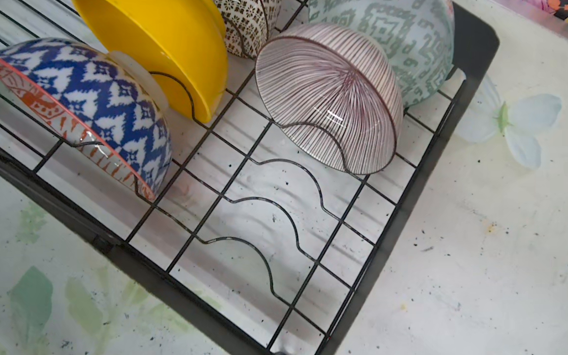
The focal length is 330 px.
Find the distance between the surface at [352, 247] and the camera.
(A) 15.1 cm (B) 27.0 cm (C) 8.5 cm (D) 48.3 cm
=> (B)
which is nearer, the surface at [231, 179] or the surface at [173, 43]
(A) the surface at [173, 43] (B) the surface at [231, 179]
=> (A)
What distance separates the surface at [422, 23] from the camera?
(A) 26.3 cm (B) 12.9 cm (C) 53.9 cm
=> (A)
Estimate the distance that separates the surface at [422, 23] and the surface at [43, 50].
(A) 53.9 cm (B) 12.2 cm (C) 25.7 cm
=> (C)
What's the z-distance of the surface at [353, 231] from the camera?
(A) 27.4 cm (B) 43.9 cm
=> (A)
